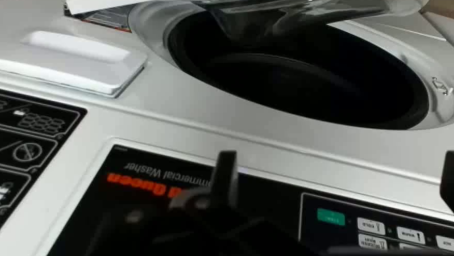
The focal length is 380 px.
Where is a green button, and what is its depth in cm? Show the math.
Position in the image: (327, 216)
Edges: (317, 213), (344, 220)
Span in the image = √((344 - 317)² + (220 - 213)²) = 28 px
Real span ≈ 2.3 cm
Depth = focal length × real span / span in the image = 380 × 2.3 / 28 = 31.2 cm
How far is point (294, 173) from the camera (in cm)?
33.9
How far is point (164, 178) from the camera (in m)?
0.304
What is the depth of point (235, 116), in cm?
39.1
